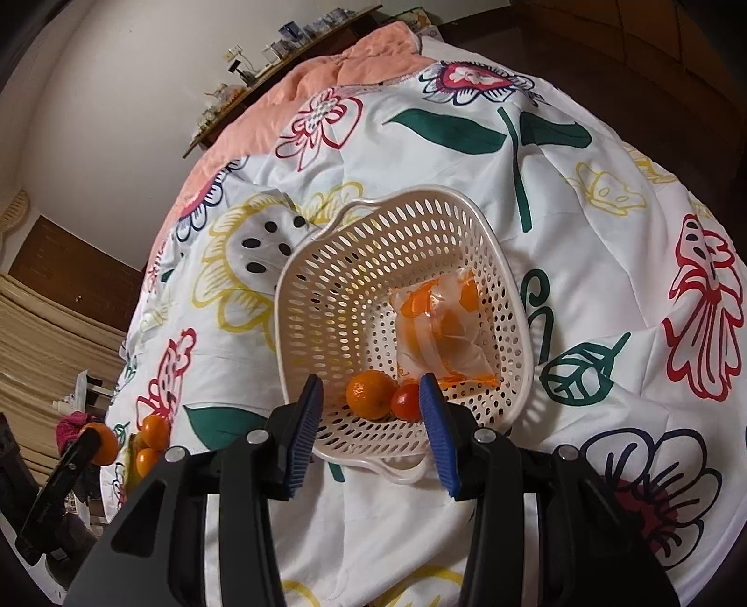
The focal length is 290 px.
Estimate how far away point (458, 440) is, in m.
0.076
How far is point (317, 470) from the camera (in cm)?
17.5
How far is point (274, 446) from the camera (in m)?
0.076
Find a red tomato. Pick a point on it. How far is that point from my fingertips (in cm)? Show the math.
Where the fingertips would meet: pixel (373, 387), depth ≈ 12.9 cm
Red tomato: pixel (406, 402), depth ≈ 18.9 cm
Forward = object depth - fingertip depth = 18.9 - 12.9 = 6.0 cm
Right of the fingertips ≈ 2.3 cm
Down from the fingertips ≈ 2.8 cm
Straight-line distance = √(forward² + right² + down²) = √(6.0² + 2.3² + 2.8²) = 7.0 cm
